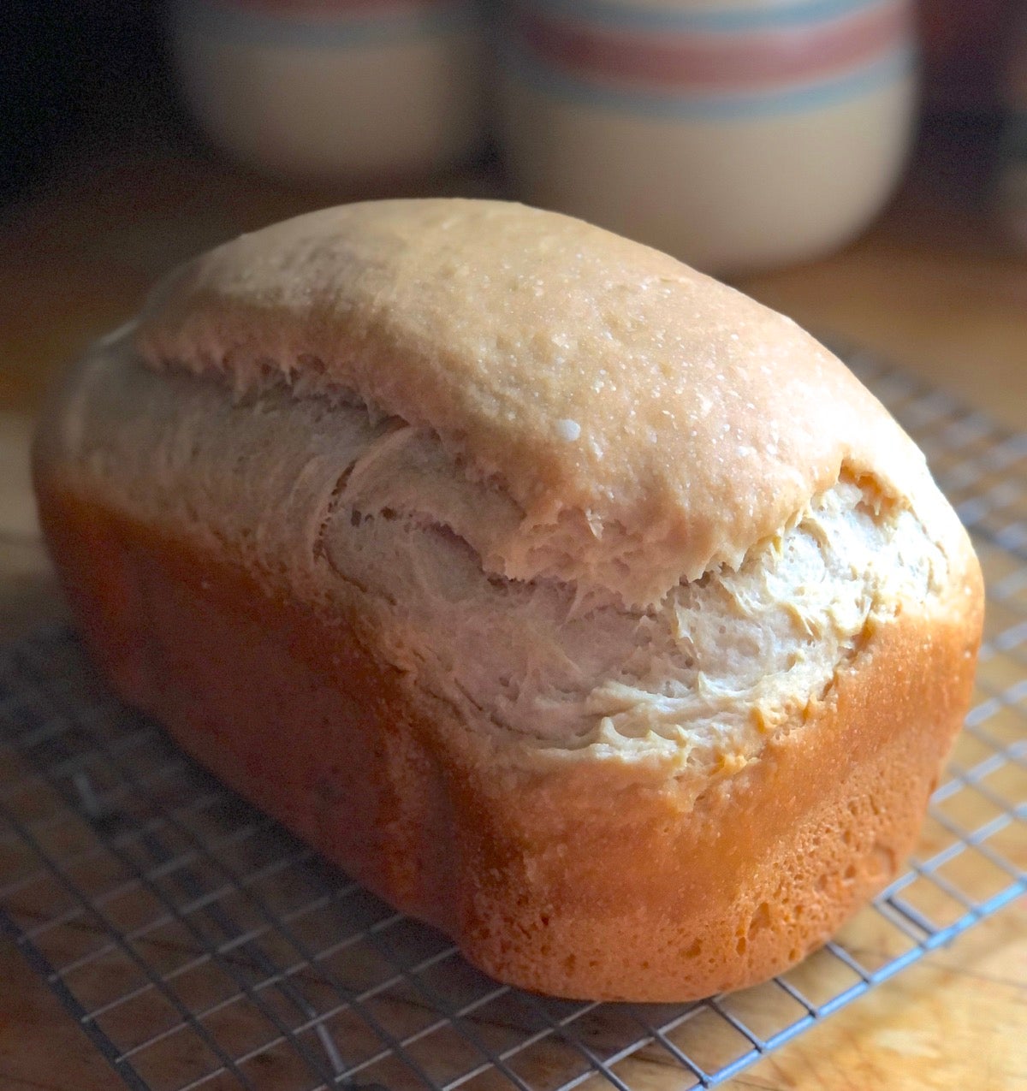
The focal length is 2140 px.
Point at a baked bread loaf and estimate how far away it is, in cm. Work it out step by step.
Position in the image: (526, 587)
Endpoints: (87, 358), (926, 803)
Span in pixels = sqrt((926 - 87)**2 + (803 - 358)**2) = 950 px
Physical span ~ 18.0 cm
Distance from the camera = focal length * physical span / span in pixels = 2140 * 18.0 / 950 = 40.5 cm
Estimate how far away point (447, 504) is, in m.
0.398
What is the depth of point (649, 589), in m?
0.383
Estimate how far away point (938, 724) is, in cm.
42.3
